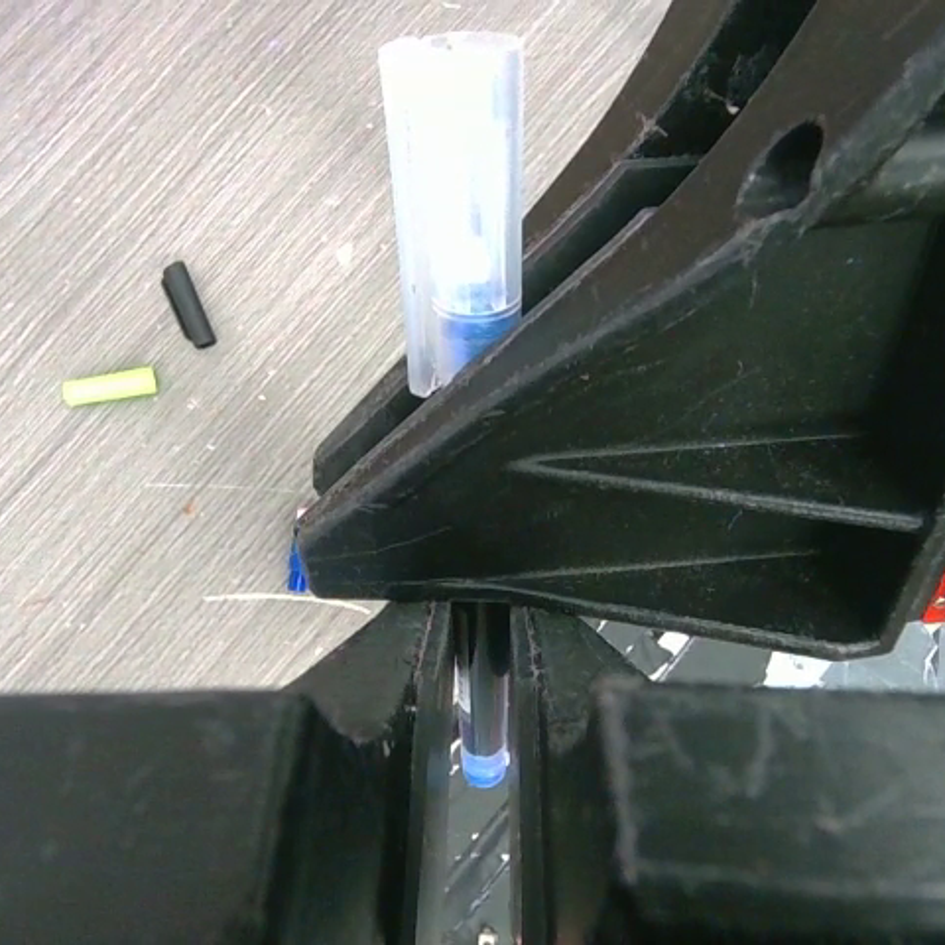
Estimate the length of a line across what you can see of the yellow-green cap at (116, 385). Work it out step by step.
Real size ~ 4.5 cm
Endpoints: (61, 395), (156, 379)
Size in the image = sqrt((156 - 61)**2 + (395 - 379)**2) = 96 px
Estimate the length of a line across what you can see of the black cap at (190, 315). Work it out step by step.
Real size ~ 4.2 cm
Endpoints: (169, 265), (204, 347)
Size in the image = sqrt((204 - 169)**2 + (347 - 265)**2) = 89 px
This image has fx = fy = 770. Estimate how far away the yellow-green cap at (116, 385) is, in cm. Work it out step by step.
Distance from the camera = focal length * real size / size in the image = 770 * 4.5 / 96 = 36.1 cm
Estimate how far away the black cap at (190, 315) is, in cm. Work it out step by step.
Distance from the camera = focal length * real size / size in the image = 770 * 4.2 / 89 = 36.3 cm
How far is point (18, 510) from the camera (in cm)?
36.6
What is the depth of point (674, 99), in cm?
8.5
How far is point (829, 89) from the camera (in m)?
0.062
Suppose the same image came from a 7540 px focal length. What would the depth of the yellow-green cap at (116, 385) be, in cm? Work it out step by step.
Distance from the camera = focal length * real size / size in the image = 7540 * 4.5 / 96 = 353.4 cm
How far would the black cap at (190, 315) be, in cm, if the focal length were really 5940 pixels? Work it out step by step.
Distance from the camera = focal length * real size / size in the image = 5940 * 4.2 / 89 = 280.3 cm
